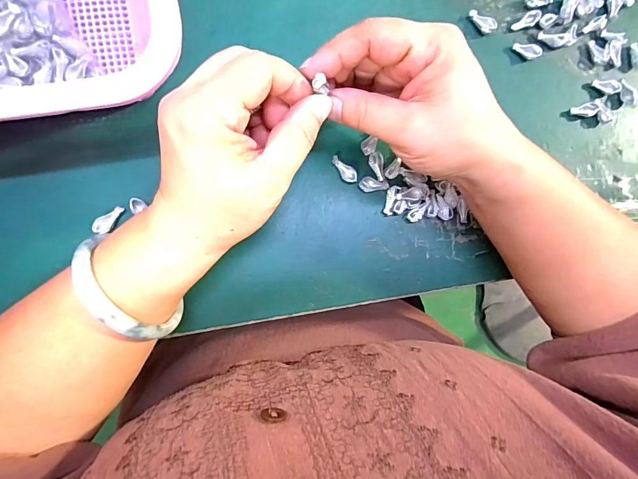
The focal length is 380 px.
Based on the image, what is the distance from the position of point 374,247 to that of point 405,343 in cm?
7.2

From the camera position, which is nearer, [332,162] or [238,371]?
[238,371]

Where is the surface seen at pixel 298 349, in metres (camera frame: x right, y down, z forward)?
(-0.015, 0.083, 0.283)

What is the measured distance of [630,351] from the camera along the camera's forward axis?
23.1cm

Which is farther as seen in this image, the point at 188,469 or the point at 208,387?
the point at 208,387

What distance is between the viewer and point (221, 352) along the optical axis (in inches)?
11.55

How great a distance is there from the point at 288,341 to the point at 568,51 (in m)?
0.32

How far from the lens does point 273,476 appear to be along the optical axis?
6.32 inches

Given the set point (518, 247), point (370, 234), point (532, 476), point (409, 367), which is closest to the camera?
point (532, 476)

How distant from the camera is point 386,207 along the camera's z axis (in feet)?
0.90

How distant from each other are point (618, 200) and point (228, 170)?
31.3 cm

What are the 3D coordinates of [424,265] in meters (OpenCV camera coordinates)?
(0.079, 0.019, 0.281)

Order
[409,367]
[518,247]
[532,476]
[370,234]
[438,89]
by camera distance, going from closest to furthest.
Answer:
[532,476]
[438,89]
[409,367]
[518,247]
[370,234]

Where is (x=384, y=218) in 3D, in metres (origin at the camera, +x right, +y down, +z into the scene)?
(0.049, -0.016, 0.278)

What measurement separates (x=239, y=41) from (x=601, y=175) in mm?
299

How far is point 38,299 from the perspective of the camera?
199mm

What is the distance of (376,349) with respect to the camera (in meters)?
0.23

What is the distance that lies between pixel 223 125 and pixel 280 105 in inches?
1.75

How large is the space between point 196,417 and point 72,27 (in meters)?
0.24

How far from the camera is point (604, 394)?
219 mm

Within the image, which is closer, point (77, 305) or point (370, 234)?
point (77, 305)

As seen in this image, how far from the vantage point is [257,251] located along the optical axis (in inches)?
10.48

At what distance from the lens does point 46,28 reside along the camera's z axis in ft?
0.75
